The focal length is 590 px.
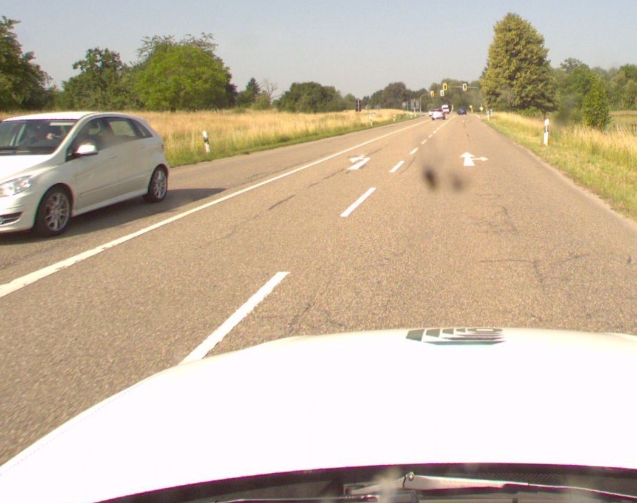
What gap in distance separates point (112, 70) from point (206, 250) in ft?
266

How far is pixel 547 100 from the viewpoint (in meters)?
69.9

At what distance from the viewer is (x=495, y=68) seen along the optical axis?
2821 inches

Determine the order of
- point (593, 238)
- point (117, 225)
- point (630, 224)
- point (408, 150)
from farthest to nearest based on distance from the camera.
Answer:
point (408, 150)
point (117, 225)
point (630, 224)
point (593, 238)

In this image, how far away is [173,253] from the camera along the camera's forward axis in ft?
23.0

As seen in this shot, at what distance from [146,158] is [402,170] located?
20.9ft

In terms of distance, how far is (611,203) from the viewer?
8236mm

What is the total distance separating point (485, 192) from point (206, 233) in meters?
4.85

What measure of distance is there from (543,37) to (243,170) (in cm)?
6681

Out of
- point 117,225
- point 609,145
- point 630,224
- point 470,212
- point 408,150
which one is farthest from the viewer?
point 408,150

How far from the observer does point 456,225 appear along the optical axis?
24.4 feet

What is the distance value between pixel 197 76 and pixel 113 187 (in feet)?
173

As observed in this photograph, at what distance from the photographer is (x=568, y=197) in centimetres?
916

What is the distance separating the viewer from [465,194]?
9970 mm

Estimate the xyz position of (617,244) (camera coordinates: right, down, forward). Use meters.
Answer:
(3.25, 0.00, 6.12)

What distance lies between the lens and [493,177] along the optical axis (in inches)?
476

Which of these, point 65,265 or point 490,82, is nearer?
point 65,265

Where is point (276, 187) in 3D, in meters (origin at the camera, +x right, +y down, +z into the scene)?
(-0.78, -1.27, 12.33)

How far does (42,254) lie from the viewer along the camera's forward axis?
7.51 meters

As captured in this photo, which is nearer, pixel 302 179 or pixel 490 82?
pixel 302 179

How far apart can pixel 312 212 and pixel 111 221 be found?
2.85 meters

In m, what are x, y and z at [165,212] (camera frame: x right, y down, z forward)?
(-2.25, -0.64, 9.86)

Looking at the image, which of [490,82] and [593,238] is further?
[490,82]
